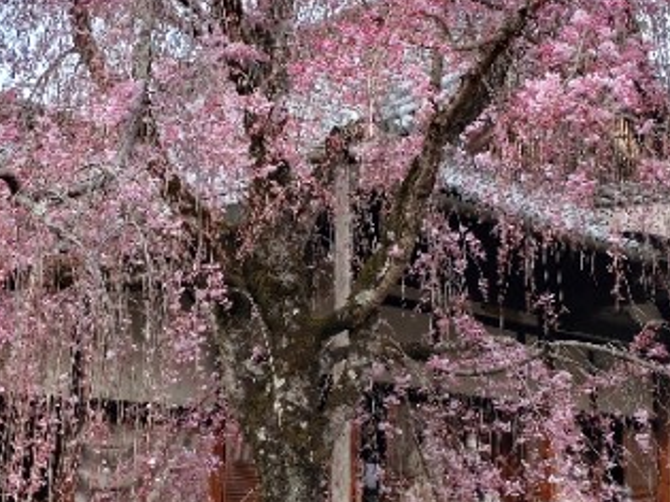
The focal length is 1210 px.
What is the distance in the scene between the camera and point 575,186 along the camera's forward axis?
7.28 metres

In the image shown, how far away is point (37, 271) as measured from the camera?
187 inches

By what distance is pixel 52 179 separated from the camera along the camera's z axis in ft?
19.0

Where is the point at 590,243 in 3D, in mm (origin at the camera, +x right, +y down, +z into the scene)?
(2113, -61, 10141)

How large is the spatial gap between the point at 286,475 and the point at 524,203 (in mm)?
3125

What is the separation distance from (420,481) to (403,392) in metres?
0.73

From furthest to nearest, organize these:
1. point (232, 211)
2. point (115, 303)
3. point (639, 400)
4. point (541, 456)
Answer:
point (639, 400) > point (541, 456) > point (232, 211) > point (115, 303)

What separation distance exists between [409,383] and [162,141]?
16.6ft

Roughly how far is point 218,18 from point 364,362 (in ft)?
6.93

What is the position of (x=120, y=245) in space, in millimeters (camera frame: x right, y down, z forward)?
(-955, -24, 5339)

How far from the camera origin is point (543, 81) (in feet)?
19.8

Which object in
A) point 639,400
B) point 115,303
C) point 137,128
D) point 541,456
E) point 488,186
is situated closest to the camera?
point 115,303

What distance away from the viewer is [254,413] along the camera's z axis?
6129mm

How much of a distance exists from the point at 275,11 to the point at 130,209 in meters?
2.15

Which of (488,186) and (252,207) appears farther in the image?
(488,186)

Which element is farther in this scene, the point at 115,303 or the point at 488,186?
the point at 488,186

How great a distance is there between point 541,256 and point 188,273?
6.40 metres

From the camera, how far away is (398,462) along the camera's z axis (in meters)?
13.1

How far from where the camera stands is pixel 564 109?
598 cm

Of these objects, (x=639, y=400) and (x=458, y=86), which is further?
(x=639, y=400)

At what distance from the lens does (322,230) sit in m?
9.67

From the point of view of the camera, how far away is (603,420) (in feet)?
33.0

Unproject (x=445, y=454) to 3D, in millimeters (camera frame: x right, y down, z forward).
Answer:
(887, 1636, 9774)
